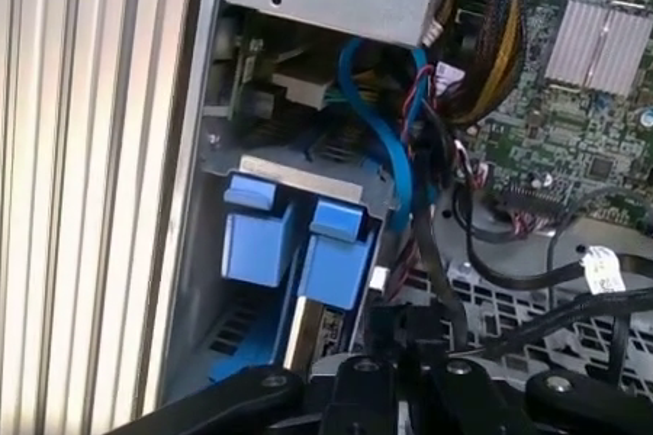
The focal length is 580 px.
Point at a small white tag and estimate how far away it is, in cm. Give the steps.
Pixel: (600, 261)
Edges: (585, 273), (619, 266)
Size in the image = √((619 − 585)² + (273 − 266)²) = 35 px
True size ≈ 1.5 cm
Depth = focal length × true size / size in the image = 580 × 1.5 / 35 = 24.9 cm
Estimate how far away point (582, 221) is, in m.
0.34
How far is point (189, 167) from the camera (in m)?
0.19
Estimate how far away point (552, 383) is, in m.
0.10
